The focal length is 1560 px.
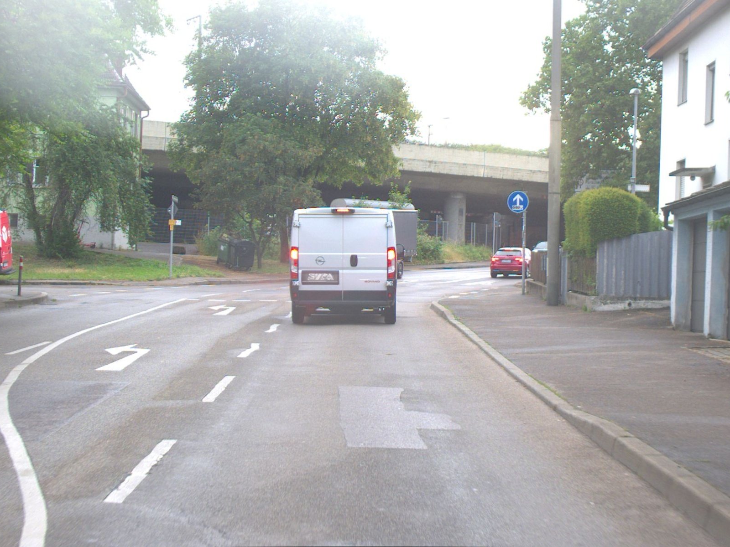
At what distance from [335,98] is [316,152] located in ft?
15.0

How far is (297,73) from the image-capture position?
72.9 m

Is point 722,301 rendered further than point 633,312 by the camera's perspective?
No

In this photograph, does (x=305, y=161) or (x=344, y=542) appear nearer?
(x=344, y=542)

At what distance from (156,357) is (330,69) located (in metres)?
54.0

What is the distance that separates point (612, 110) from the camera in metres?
61.0

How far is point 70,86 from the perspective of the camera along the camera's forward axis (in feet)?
91.7

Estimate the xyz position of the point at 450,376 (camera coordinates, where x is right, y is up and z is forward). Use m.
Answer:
(1.01, -1.21, 18.52)

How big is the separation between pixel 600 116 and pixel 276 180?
59.6 feet

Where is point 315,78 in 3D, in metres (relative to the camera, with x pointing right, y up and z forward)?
(-2.34, 9.14, 73.56)

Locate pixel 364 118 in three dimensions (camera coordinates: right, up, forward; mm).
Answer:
(-35, 7422, 75092)

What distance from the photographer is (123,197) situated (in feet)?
208

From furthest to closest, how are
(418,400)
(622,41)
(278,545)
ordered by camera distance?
(622,41) > (418,400) > (278,545)

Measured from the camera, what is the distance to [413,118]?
77.9m

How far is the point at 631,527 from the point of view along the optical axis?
8.63 metres

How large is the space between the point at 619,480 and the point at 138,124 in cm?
6595

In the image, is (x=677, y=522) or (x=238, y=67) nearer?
(x=677, y=522)

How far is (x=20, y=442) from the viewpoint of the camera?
1187cm

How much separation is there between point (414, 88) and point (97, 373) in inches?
2318

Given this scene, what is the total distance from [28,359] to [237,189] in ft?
168

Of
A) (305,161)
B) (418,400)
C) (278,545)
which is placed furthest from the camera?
(305,161)

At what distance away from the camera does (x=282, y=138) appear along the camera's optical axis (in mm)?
71202

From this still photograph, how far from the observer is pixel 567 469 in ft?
35.7
